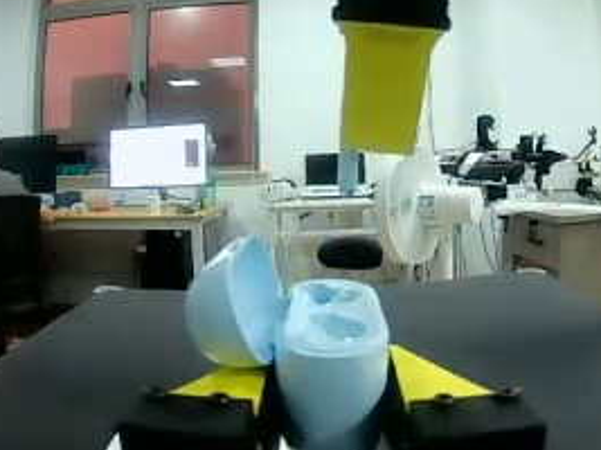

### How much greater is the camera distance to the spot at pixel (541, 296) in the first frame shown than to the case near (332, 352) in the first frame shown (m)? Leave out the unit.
0.46

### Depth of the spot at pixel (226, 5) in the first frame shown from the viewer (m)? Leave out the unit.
2.82

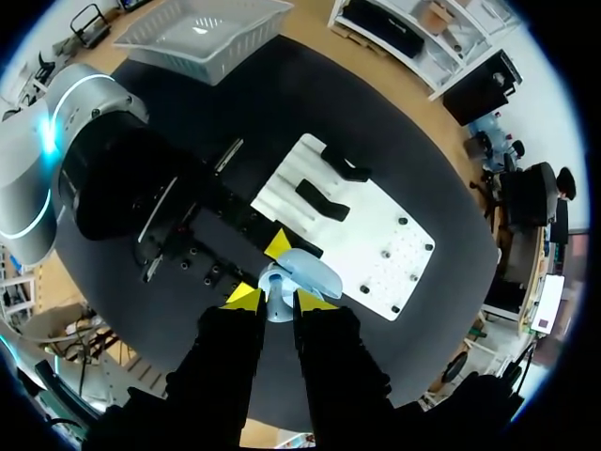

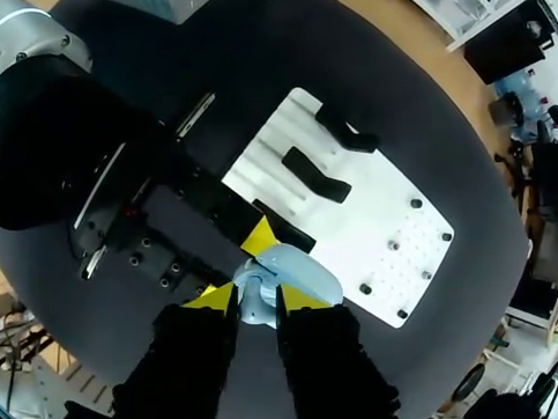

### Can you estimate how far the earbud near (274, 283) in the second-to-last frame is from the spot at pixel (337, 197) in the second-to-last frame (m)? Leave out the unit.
0.18

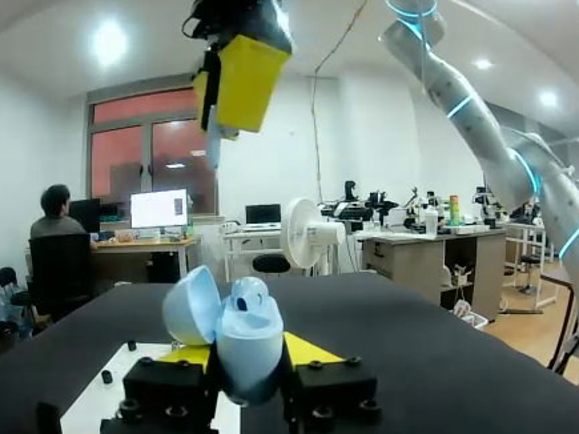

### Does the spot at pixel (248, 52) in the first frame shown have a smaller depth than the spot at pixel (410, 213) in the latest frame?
no

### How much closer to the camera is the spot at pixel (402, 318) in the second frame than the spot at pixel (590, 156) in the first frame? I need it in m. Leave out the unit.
1.90

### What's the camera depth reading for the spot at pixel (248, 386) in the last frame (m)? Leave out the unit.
0.08

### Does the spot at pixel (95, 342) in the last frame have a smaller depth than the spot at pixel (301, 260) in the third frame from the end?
no

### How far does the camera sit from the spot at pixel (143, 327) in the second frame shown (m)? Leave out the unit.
0.23

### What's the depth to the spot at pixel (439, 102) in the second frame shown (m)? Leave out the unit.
1.20

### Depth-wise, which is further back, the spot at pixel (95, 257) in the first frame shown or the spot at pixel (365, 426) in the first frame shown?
spot at pixel (95, 257) in the first frame shown

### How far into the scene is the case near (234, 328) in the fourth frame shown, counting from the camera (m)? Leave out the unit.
0.08

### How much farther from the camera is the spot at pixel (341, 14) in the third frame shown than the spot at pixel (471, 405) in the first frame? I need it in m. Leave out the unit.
0.18

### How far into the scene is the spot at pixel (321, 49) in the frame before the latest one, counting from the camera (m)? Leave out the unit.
0.26

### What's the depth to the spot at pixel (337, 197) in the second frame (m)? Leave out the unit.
0.27

